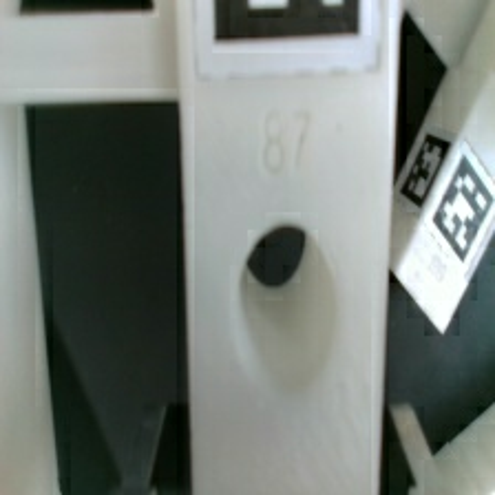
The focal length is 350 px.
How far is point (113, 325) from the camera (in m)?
0.189
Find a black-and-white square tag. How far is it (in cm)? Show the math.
Position in the image: (434, 151)
Opposite edges: (413, 164), (435, 175)
Size in the image = √((435 - 413)² + (175 - 164)²) = 25 px
Real size ≈ 1.2 cm
Distance = focal length · real size / size in the image = 350 · 1.2 / 25 = 16.8 cm
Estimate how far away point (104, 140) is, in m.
0.175
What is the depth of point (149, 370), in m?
0.193
